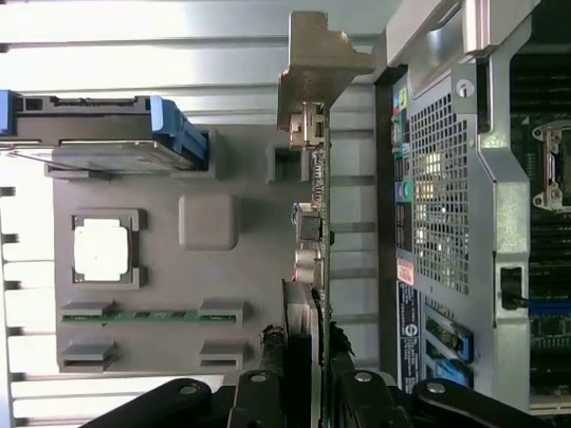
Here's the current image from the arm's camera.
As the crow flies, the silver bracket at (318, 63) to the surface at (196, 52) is 27 centimetres.
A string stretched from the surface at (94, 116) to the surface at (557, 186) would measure 35 centimetres.
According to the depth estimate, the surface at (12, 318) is 35 centimetres from the camera.
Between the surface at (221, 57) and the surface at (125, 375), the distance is 28 centimetres.
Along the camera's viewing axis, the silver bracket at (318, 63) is 12 centimetres out.
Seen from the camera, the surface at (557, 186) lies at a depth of 34 centimetres.
